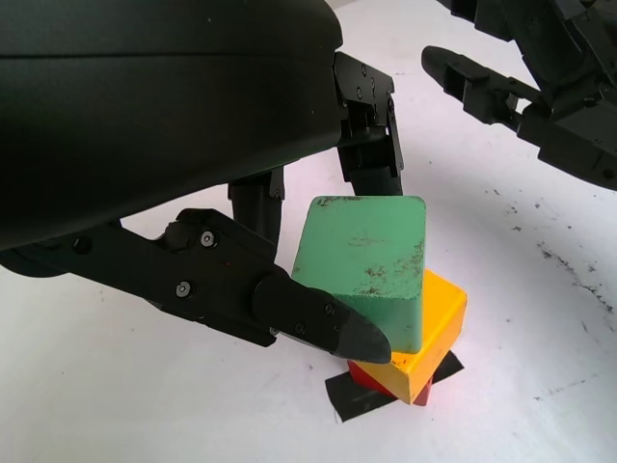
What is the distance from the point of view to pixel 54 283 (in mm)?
316

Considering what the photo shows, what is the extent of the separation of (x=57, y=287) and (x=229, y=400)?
185 mm

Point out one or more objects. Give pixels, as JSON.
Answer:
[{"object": "green block", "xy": [366, 261]}]

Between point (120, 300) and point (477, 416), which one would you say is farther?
point (120, 300)

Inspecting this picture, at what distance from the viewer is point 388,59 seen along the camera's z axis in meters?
0.38

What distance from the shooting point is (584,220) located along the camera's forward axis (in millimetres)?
254

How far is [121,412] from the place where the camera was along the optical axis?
0.821 feet

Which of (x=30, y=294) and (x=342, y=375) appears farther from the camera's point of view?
(x=30, y=294)

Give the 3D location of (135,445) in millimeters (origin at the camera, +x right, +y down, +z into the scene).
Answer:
(-109, 138, 238)

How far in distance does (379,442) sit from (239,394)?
3.59 inches

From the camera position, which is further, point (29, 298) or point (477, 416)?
point (29, 298)

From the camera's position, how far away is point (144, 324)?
281 mm

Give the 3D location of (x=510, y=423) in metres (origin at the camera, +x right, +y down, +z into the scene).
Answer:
(0.111, 0.107, 0.204)

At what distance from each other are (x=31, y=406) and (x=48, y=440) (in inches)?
1.24

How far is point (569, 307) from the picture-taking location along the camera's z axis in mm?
228

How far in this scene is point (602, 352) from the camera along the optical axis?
211 mm

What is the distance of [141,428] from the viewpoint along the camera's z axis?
0.24m

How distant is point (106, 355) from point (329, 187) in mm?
211
